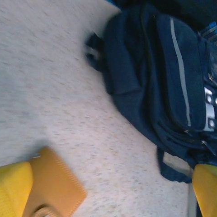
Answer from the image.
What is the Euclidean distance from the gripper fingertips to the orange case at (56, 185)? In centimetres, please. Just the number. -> 12.8
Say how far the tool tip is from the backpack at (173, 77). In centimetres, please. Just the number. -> 26.9
